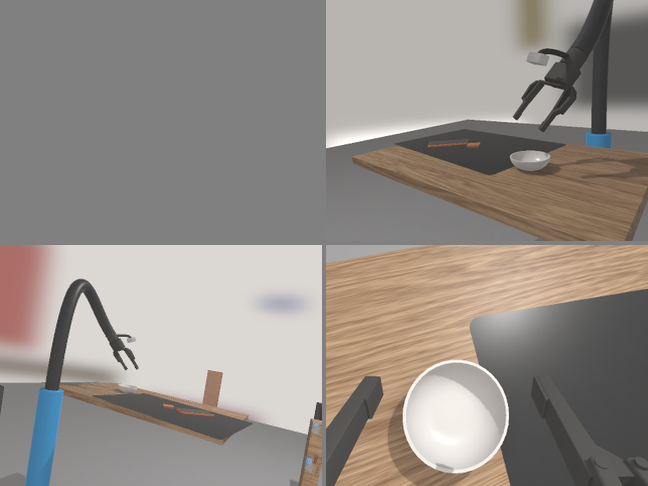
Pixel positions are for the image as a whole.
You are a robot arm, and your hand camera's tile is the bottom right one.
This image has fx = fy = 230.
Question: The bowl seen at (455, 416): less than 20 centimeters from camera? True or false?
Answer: false

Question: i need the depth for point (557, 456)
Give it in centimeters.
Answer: 29.3 centimeters

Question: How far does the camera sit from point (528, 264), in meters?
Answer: 0.332 meters

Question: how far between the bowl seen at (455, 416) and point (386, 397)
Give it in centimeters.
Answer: 7.9 centimeters

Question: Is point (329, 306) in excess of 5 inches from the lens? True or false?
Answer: true

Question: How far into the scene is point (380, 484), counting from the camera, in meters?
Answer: 0.235 meters

